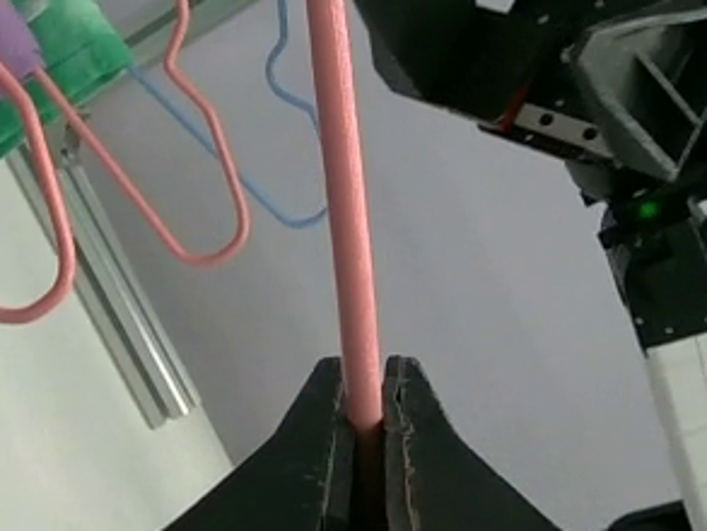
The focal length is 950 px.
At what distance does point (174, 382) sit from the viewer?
2.838 feet

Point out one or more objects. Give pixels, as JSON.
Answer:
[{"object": "pink wire", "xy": [326, 39]}]

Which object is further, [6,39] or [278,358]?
[278,358]

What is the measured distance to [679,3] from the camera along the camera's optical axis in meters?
0.343

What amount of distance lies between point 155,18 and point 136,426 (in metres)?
0.353

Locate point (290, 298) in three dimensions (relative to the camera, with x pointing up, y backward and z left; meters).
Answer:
(-0.033, -0.965, 0.064)

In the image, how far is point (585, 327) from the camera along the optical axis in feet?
2.912

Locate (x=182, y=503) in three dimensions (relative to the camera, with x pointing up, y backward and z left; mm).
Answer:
(-212, -842, 152)

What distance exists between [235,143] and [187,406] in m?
0.270

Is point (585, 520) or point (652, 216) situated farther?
point (585, 520)

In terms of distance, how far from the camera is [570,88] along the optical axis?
0.407 m

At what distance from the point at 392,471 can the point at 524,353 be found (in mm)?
828

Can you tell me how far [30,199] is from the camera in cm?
84.3

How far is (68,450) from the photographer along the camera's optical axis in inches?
29.06

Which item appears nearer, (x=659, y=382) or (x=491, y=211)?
(x=659, y=382)

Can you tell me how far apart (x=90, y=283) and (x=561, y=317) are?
436mm

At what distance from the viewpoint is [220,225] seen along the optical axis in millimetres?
972

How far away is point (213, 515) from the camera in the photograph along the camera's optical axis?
8.5 cm
